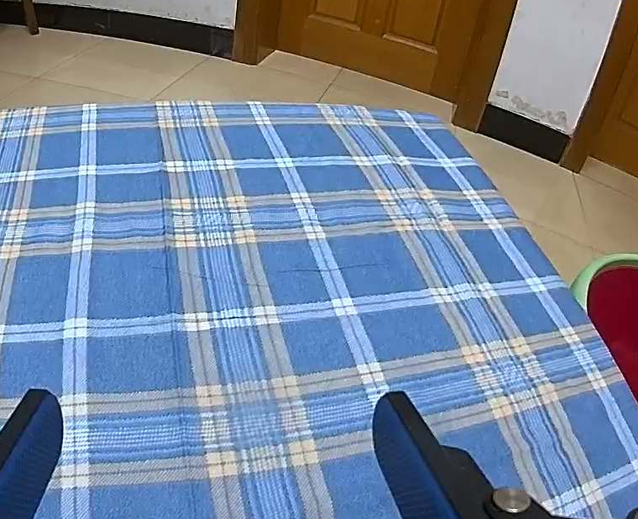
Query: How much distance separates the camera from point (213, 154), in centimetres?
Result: Estimated at 39.3cm.
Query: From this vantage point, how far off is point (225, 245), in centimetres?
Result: 31.9cm or so.
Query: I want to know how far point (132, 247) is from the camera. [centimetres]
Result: 30.3cm from the camera.
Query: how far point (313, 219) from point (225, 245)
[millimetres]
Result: I'd say 68mm.
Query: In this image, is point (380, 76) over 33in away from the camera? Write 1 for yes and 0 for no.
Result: 1
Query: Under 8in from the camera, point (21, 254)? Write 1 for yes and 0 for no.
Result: 0
